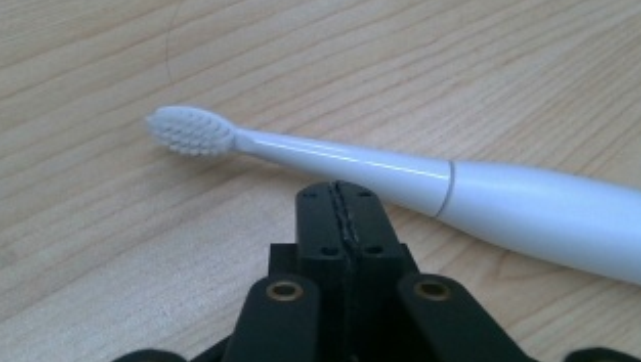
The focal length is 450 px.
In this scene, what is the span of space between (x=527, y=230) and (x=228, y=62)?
103 millimetres

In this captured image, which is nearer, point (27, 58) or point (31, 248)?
point (31, 248)

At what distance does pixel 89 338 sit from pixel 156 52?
90 mm

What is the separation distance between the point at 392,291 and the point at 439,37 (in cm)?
11.3

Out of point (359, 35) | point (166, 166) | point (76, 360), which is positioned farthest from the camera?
point (359, 35)

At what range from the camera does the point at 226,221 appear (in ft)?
0.405

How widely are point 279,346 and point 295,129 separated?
89 mm

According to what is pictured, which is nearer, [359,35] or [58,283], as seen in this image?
[58,283]

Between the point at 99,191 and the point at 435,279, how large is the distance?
9.5cm

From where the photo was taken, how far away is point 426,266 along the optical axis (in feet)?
0.415

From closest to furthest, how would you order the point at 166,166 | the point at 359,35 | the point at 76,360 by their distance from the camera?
the point at 76,360 < the point at 166,166 < the point at 359,35

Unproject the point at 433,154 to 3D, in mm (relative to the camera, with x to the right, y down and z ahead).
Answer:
(35, -8, 141)

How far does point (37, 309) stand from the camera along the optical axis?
107 mm

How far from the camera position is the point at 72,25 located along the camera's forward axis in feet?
0.470

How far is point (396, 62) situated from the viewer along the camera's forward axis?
6.08 inches

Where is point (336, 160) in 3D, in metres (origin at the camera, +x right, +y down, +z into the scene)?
(0.004, -0.005, 0.105)

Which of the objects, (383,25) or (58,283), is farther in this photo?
(383,25)

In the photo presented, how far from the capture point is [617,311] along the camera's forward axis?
12.9cm

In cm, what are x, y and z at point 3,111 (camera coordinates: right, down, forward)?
(-9.6, -2.1, 12.8)

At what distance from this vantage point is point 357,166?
10.5cm

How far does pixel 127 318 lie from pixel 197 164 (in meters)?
0.047

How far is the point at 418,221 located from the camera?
132 millimetres

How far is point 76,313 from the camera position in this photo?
10.8 centimetres
